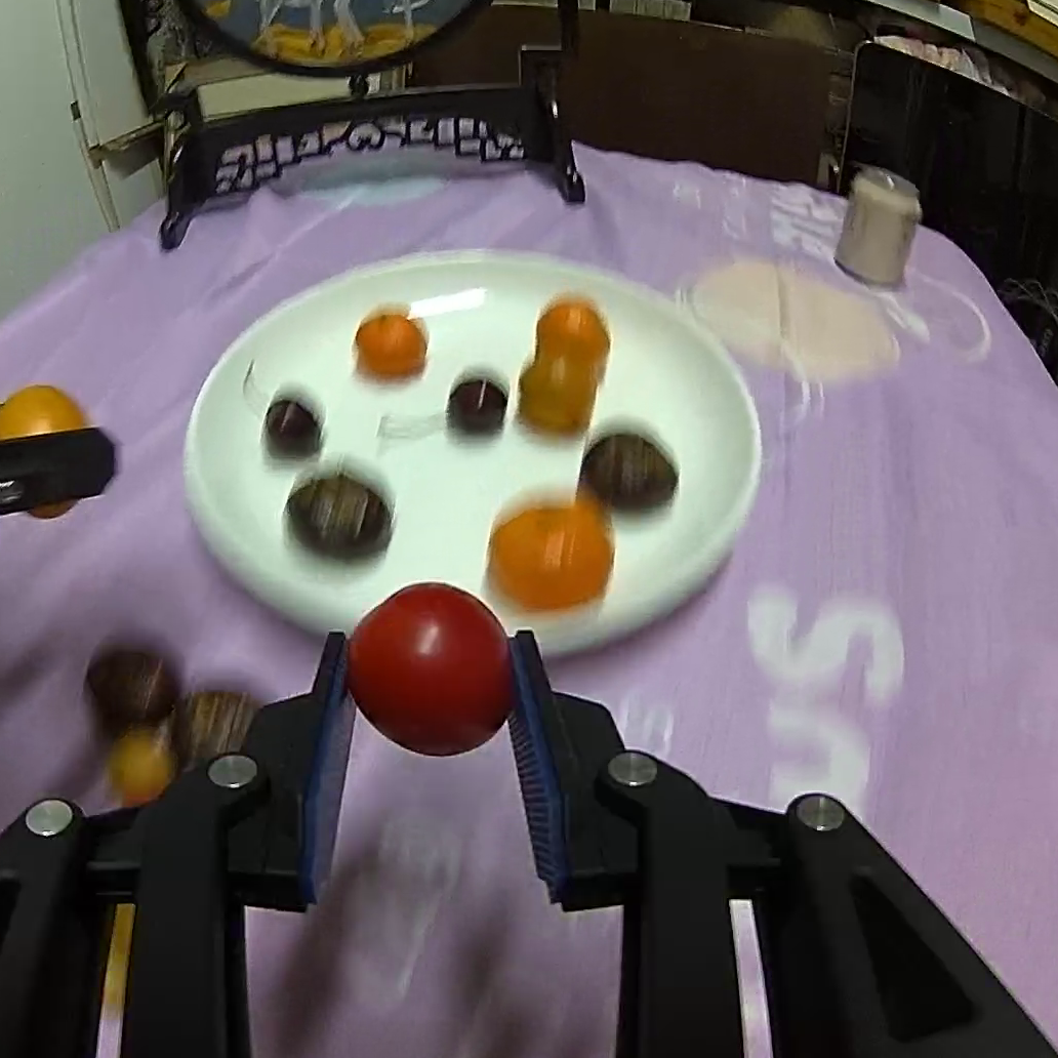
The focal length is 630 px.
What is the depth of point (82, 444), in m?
0.146
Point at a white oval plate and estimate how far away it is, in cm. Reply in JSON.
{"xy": [675, 384], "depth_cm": 29.5}
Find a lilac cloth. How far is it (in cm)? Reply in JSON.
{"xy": [925, 629], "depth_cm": 20.2}
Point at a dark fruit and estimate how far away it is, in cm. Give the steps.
Position in the image: (332, 514)
Edge pixels: (287, 517), (392, 517)
Span in the image = 392 - 287 = 105 px
Real span ≈ 4.0 cm
Distance from the camera = focal length · real span / span in the image = 630 · 4.0 / 105 = 24.0 cm
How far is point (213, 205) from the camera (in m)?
0.568
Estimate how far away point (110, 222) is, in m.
1.309
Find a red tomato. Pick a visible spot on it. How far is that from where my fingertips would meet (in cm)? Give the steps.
Where the fingertips would meet: at (441, 665), depth ≈ 12.9 cm
Red tomato: at (430, 662), depth ≈ 9.9 cm
Ahead = object depth - fingertip depth = 9.9 - 12.9 = -3.0 cm
Right of the fingertips ≈ -0.2 cm
Down from the fingertips ≈ -0.9 cm
Distance = √(ahead² + right² + down²) = √((-3.0)² + (-0.2)² + (-0.9)²) = 3.1 cm
